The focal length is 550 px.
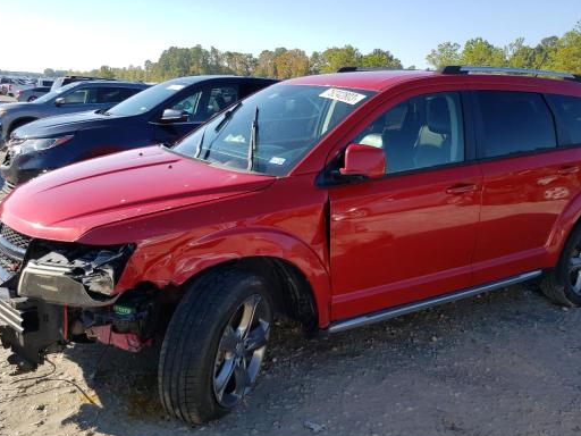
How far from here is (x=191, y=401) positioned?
2747 mm

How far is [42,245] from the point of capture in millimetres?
2754

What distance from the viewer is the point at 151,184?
307 centimetres

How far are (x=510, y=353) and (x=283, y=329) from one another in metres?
1.61

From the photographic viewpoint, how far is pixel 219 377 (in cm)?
289

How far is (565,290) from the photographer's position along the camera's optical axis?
4.49 m

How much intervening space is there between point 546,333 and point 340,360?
1.71 meters

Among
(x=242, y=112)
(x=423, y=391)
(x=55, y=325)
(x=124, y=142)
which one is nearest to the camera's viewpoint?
(x=55, y=325)

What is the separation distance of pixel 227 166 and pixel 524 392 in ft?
7.47

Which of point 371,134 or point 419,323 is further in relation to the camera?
point 419,323

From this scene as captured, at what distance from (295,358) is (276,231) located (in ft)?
3.70

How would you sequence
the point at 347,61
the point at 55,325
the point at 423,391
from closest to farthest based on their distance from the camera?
the point at 55,325 → the point at 423,391 → the point at 347,61

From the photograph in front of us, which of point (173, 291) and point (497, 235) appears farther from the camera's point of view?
point (497, 235)

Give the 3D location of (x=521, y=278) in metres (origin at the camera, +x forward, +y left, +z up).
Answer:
(4.12, -1.76, -0.46)

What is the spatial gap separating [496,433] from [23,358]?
2490 mm

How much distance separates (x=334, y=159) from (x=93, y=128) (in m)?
4.06

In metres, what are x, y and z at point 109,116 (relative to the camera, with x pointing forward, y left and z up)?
(6.60, 2.15, 1.21)

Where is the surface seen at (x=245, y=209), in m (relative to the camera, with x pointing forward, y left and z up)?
(2.84, 0.23, 0.04)

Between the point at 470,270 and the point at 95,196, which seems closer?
the point at 95,196

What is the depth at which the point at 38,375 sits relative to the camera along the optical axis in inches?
131

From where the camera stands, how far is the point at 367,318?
3328 millimetres

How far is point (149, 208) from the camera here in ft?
8.99

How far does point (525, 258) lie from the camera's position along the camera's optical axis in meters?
4.12
